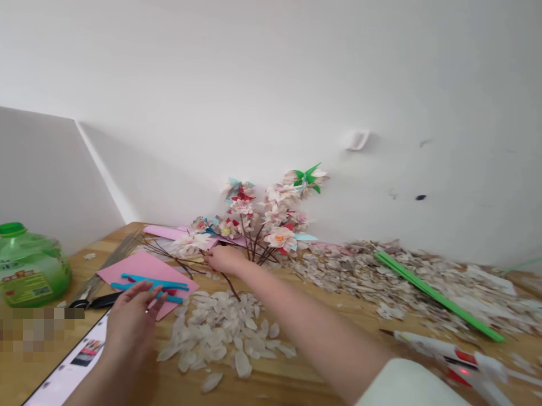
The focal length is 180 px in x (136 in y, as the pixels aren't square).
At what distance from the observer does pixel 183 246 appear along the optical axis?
351mm

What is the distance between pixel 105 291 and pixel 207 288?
206 mm

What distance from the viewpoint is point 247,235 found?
0.512 meters

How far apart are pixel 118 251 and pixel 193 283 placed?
0.251 m

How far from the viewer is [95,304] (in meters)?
0.265

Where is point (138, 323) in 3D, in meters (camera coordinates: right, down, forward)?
(-0.157, 0.194, 0.185)

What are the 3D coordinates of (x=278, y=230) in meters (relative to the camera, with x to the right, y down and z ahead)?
(0.014, 0.087, 0.441)

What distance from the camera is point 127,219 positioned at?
551 millimetres

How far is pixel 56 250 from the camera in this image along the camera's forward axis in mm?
249

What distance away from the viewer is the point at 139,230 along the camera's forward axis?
1.708 feet

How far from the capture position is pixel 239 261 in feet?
1.029

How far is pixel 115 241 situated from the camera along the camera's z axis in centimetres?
44.6

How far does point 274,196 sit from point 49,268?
44.8 cm

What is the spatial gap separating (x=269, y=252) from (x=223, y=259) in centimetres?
17.1

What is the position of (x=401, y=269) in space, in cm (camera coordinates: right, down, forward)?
(33.2, 23.5, 56.7)

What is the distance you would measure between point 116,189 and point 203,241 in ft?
1.435

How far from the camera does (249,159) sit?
1374 mm

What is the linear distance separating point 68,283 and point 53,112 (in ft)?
2.585
